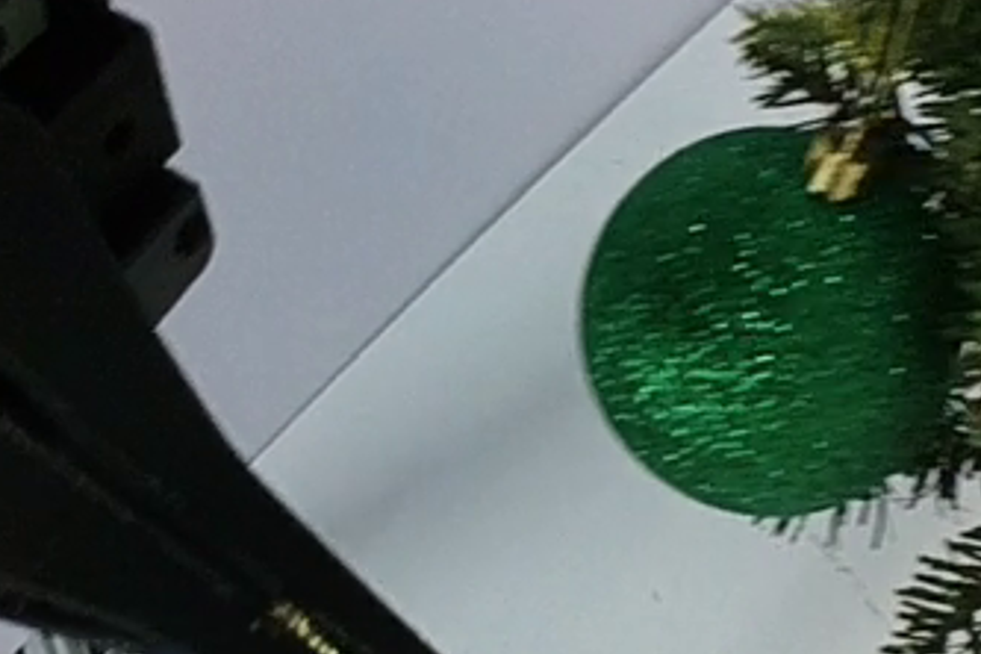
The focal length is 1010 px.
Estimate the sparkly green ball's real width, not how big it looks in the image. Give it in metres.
0.071 m
